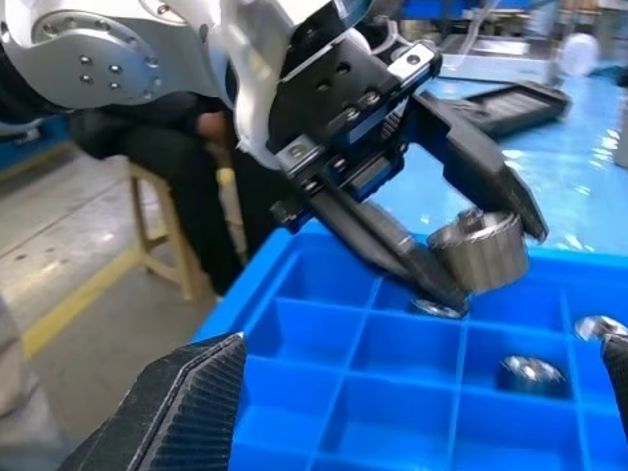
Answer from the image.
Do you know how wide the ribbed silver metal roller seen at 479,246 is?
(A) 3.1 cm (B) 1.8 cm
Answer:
A
